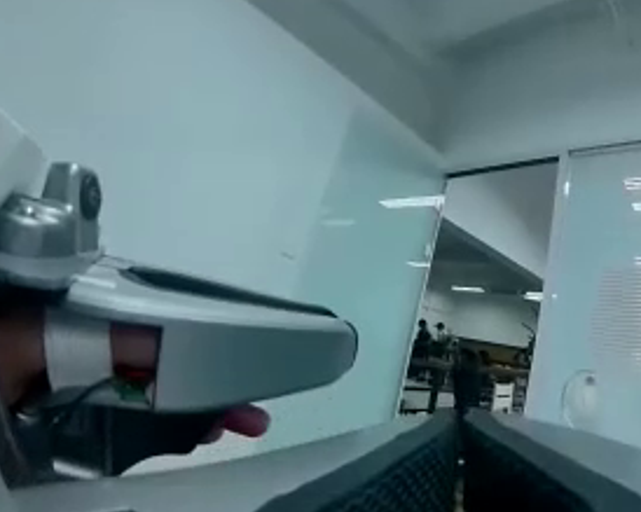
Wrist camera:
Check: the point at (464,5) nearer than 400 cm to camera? Yep.
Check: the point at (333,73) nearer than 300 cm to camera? Yep.
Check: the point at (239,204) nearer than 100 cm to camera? Nope.
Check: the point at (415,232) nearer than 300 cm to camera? Yep.
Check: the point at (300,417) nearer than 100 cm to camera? Nope.
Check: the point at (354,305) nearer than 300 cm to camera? Yep.
